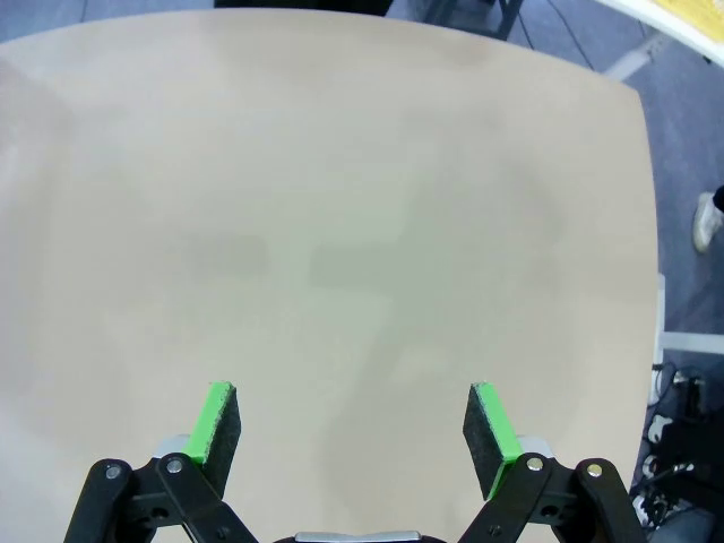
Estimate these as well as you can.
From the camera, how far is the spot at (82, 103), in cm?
Its depth is about 32.0 cm.
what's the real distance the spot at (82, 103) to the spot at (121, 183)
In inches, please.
Around 4.7 in.
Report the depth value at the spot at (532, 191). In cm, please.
It's roughly 34.2 cm from the lens.
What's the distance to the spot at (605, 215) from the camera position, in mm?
354 mm.
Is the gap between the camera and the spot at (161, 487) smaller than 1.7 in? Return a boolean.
False
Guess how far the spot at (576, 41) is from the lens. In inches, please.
Estimated at 50.9 in.
